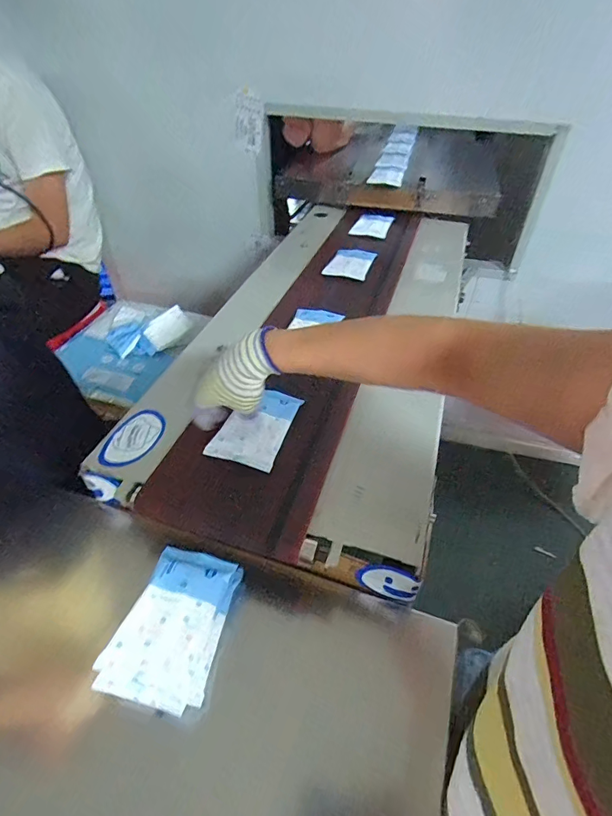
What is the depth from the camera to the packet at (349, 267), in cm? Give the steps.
Edge pixels: (321, 273), (376, 253)
Actual size across the view ~ 12.5 cm
Apparent size = sqrt((376 - 321)**2 + (273 - 253)**2) = 59 px
Focal length ~ 420 px
Depth = focal length * actual size / apparent size = 420 * 12.5 / 59 = 89.0 cm
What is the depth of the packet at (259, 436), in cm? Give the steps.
Edge pixels: (270, 390), (235, 463)
Actual size across the view ~ 10.6 cm
Apparent size = sqrt((270 - 235)**2 + (463 - 390)**2) = 81 px
Depth = focal length * actual size / apparent size = 420 * 10.6 / 81 = 55.0 cm
